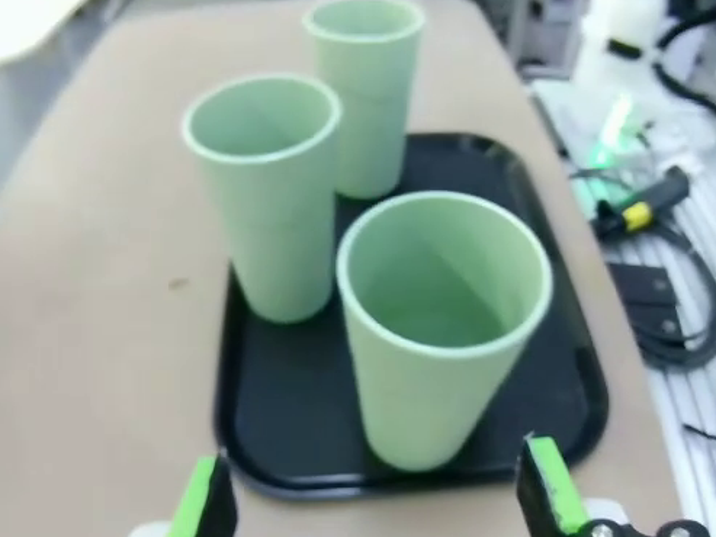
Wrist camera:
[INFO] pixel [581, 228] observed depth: 0.447 m
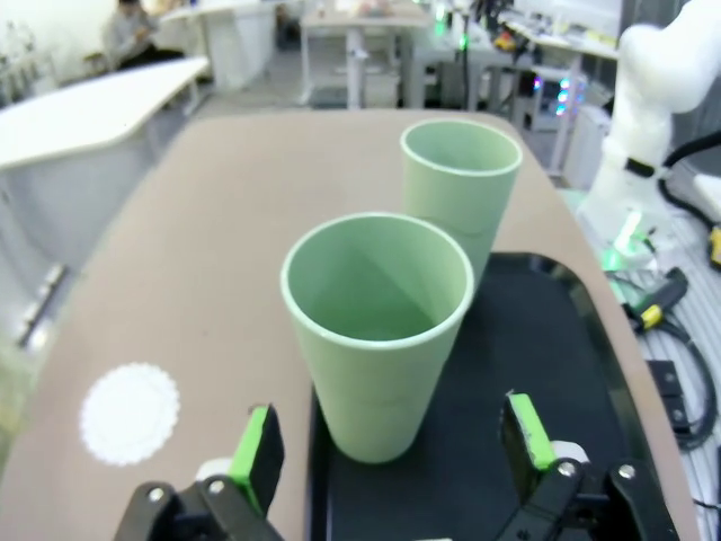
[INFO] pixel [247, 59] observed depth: 3.310 m
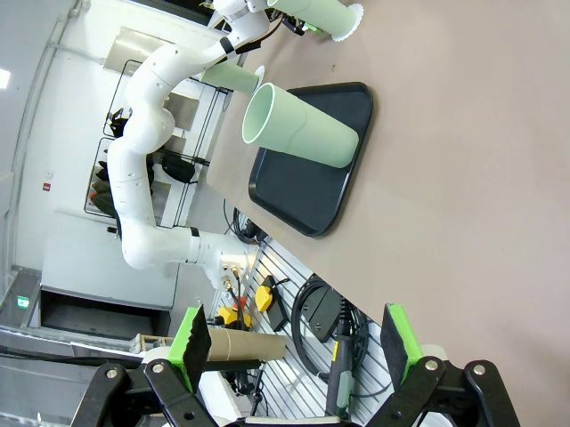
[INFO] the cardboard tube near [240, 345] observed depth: 0.701 m
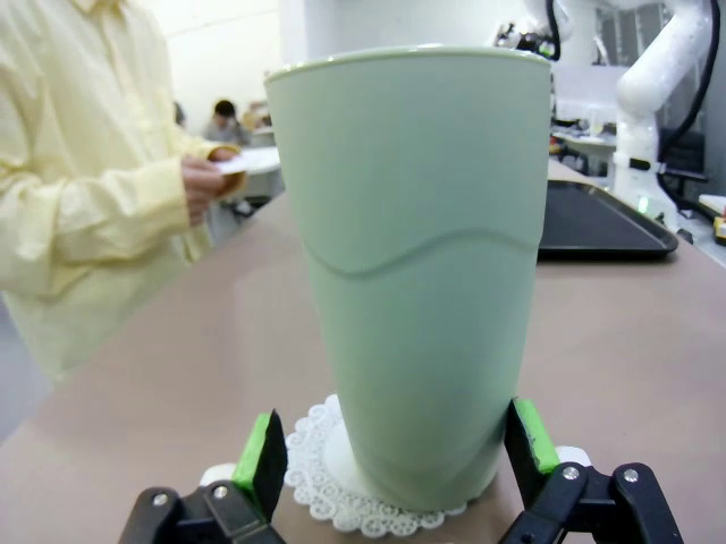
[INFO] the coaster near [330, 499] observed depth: 0.161 m
